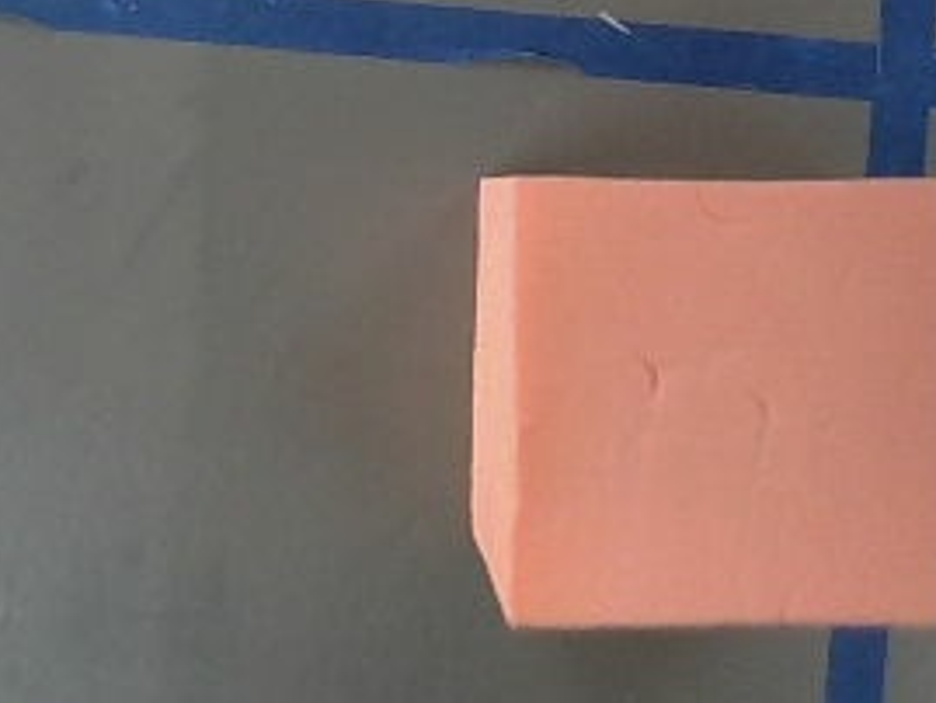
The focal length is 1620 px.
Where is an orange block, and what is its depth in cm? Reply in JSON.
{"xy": [715, 367], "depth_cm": 21.0}
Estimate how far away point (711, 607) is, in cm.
21.0
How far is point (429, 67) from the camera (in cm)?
26.9
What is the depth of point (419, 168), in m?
0.269
